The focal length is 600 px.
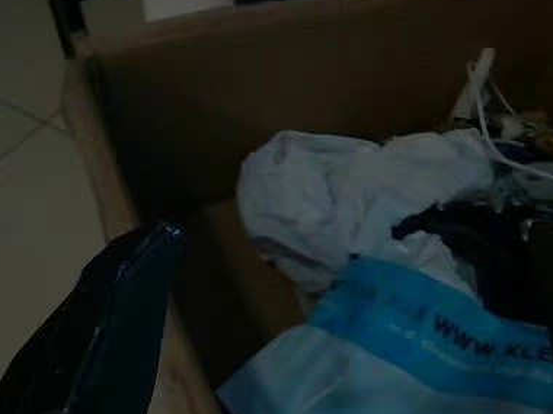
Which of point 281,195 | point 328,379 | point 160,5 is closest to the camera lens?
point 328,379

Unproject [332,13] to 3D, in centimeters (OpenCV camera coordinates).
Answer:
(4.0, -13.7, 41.2)

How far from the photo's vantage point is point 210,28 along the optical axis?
37.9cm

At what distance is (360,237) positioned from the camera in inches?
15.60

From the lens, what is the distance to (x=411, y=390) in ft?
1.106

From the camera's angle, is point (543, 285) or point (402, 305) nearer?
point (543, 285)

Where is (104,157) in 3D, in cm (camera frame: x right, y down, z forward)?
(-8.6, -2.5, 30.1)

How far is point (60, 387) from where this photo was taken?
2.75 inches

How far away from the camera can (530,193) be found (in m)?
0.408

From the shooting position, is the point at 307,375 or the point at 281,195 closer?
the point at 307,375

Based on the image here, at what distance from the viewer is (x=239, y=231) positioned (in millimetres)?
486

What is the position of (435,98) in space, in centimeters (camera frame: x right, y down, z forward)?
(14.4, -9.9, 52.7)

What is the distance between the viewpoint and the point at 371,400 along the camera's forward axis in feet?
1.096

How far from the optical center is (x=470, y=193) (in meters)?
0.413

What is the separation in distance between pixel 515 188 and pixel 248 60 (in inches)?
8.19

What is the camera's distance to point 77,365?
7.2cm

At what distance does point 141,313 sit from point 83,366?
19mm

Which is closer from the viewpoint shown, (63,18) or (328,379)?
(328,379)

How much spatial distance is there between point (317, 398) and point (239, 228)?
0.603ft

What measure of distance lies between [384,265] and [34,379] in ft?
1.047

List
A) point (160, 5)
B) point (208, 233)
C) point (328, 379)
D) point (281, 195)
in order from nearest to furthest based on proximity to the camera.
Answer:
point (328, 379) → point (281, 195) → point (208, 233) → point (160, 5)

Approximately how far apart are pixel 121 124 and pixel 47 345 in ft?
1.111

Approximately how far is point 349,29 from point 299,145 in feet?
0.309
